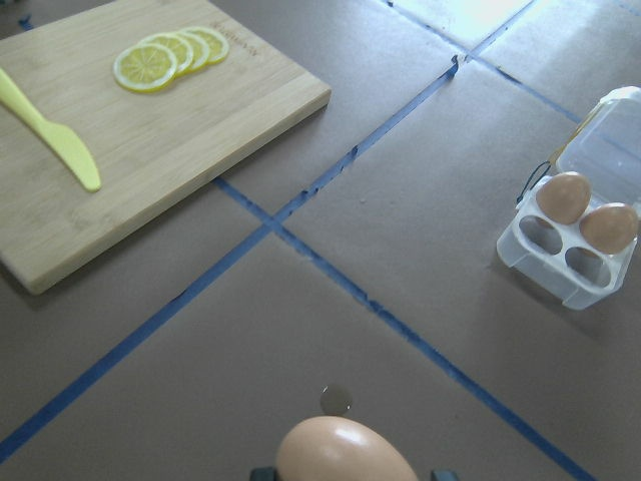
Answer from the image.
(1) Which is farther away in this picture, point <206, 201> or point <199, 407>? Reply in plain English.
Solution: Comparing how far point <206, 201> and point <199, 407> are from the camera, the farther is point <206, 201>.
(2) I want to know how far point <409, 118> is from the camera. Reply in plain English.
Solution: From where the picture was taken, point <409, 118> is about 518 mm away.
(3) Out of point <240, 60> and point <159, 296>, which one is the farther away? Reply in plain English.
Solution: Comparing how far point <240, 60> and point <159, 296> are from the camera, the farther is point <240, 60>.
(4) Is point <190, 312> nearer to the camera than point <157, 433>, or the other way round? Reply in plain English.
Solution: Of the two, point <157, 433> and point <190, 312>, the one nearest the camera is point <157, 433>.
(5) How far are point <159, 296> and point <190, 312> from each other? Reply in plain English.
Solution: The 3D distance between point <159, 296> and point <190, 312> comes to 26 mm.
